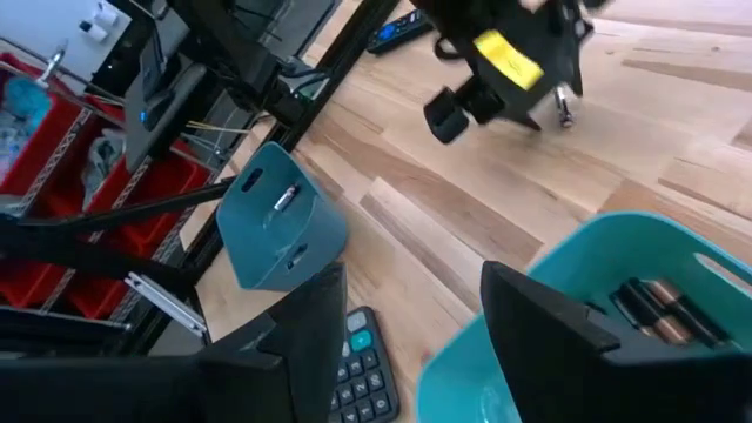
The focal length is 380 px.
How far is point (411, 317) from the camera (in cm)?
39.1
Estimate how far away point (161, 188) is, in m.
2.304
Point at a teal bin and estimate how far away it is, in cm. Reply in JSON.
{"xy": [280, 264], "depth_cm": 45.5}
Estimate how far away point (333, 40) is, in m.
0.718
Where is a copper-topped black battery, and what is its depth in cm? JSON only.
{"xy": [683, 307], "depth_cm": 24.9}
